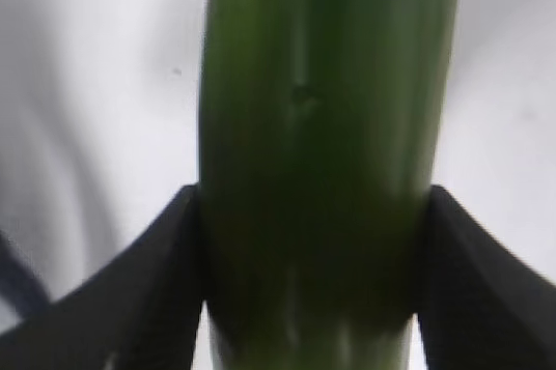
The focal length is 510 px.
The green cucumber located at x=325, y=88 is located 4.6 cm from the end effector's fingertips.
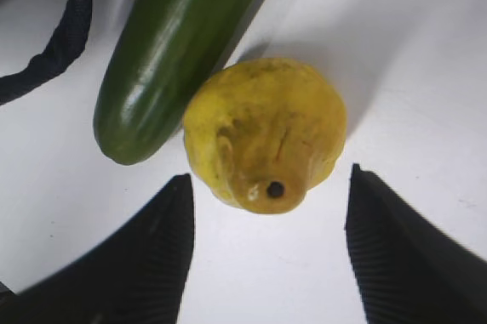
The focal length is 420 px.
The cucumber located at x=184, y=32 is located 9.5 cm from the end effector's fingertips.
